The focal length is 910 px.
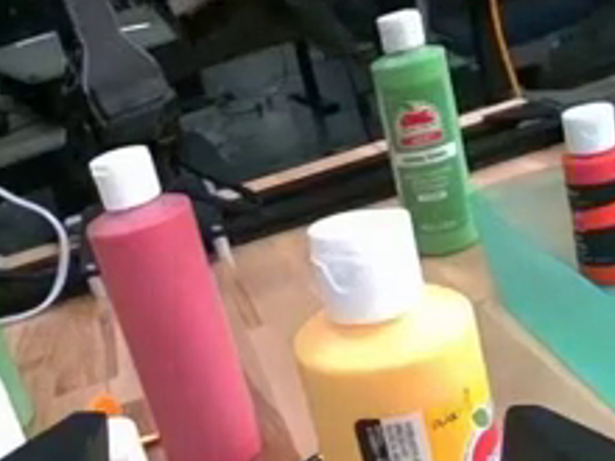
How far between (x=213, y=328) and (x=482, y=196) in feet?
0.59

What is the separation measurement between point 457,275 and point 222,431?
22.3 cm

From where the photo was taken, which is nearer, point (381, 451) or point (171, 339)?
point (381, 451)

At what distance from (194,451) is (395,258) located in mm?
235

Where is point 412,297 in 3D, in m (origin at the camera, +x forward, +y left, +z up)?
(0.232, -0.026, -0.017)

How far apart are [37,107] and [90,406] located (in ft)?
2.48

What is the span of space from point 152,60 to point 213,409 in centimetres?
36.3

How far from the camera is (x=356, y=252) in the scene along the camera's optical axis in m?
0.23

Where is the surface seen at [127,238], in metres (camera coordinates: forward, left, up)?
(0.390, 0.079, -0.004)

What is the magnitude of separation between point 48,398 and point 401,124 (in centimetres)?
29.1

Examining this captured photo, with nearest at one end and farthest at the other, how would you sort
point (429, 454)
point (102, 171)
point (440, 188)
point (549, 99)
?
point (429, 454)
point (102, 171)
point (440, 188)
point (549, 99)

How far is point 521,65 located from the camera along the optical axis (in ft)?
11.91

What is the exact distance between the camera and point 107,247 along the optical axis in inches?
15.50

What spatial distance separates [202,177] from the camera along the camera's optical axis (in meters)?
0.80

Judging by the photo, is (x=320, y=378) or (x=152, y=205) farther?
(x=152, y=205)

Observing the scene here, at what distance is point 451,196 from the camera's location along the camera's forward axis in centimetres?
61.9

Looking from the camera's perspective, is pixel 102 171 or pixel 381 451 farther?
pixel 102 171

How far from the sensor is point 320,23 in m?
0.42

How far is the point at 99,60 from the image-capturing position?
0.69 m

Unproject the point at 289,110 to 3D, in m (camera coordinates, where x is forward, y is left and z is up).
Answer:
(4.601, 0.100, 0.599)

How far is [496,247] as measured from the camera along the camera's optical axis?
50.7cm

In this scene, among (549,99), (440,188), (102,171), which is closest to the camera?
(102,171)

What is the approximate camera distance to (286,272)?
2.214 feet
